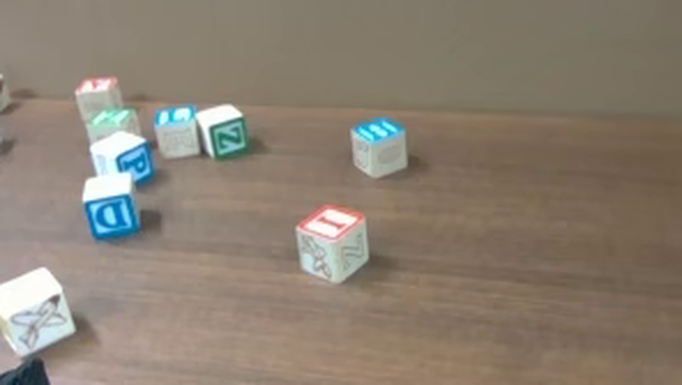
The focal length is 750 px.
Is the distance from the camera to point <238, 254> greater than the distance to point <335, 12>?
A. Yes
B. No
B

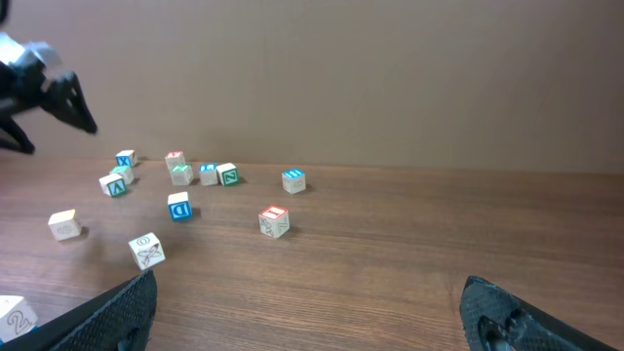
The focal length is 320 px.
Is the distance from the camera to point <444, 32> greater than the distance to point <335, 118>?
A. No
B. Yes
A

